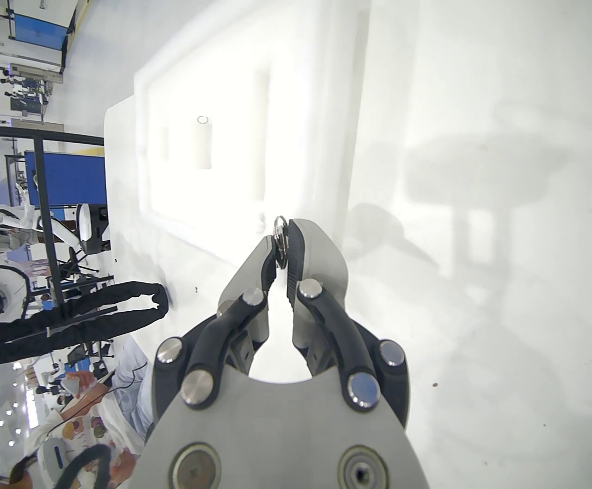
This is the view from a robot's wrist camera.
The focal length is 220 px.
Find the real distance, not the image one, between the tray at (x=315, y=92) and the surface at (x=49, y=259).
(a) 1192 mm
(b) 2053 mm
a
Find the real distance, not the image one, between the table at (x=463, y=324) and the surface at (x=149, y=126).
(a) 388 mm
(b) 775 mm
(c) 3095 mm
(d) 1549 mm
a
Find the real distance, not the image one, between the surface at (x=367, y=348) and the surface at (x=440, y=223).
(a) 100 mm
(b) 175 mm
a
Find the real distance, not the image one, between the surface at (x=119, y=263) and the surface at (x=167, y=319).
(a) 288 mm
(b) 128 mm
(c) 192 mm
a
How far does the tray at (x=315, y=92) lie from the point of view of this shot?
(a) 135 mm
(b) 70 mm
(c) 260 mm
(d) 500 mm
a
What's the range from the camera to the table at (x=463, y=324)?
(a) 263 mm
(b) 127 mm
b
